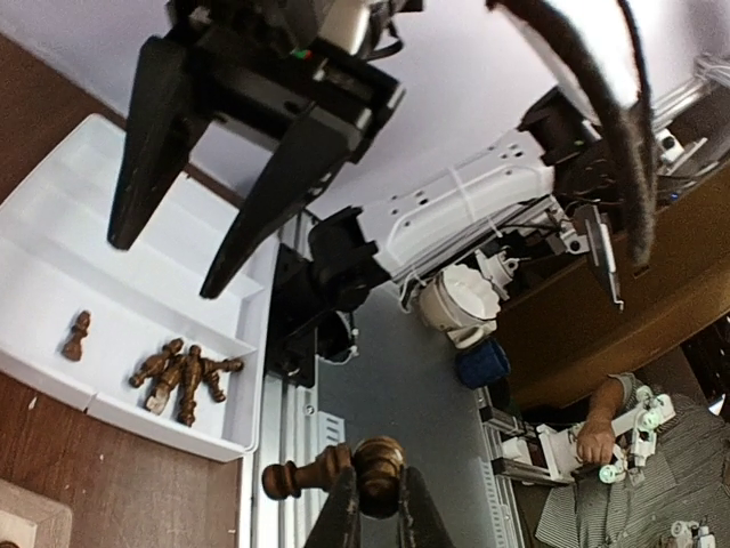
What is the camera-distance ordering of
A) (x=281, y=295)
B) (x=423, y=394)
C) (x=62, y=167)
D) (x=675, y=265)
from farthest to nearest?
(x=675, y=265) → (x=423, y=394) → (x=281, y=295) → (x=62, y=167)

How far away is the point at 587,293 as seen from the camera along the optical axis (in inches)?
103.79

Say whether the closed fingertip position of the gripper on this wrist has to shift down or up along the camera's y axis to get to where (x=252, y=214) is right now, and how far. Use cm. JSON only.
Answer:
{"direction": "up", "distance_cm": 7.7}

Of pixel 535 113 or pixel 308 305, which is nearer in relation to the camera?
pixel 535 113

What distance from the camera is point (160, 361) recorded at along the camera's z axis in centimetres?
27.7

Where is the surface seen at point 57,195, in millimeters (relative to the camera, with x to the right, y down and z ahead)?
(-301, -85, 272)

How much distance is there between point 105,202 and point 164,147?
259mm

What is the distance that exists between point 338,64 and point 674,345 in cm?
337.8

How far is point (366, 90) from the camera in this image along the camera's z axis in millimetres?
127

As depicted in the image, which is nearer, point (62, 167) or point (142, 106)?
point (142, 106)

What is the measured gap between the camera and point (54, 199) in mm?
267

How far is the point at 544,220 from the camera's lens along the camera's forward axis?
672 millimetres

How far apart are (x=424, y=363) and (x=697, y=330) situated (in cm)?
300.7

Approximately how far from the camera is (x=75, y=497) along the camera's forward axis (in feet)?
0.59

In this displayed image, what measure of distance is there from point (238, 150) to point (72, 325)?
0.37 meters

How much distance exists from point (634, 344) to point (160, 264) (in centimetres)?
291.3

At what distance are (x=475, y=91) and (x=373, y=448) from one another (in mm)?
533

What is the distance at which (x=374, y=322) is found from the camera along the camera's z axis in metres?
0.60

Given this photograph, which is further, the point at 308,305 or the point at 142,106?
the point at 308,305

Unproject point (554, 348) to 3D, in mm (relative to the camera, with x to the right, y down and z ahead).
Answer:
(1347, 475, 2645)

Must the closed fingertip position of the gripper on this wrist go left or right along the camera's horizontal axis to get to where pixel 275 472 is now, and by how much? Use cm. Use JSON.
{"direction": "left", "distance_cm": 3.1}

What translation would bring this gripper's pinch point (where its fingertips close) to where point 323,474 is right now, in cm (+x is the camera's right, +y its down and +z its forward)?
(-1.6, 0.0, 0.5)

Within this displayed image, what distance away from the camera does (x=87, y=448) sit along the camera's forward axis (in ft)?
0.67

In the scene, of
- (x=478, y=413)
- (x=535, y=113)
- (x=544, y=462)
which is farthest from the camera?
(x=544, y=462)

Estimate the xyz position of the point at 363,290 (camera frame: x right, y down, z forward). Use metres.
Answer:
(-0.012, 0.005, 0.383)

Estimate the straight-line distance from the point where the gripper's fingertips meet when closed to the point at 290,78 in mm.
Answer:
128

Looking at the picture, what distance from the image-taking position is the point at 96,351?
24.7 cm
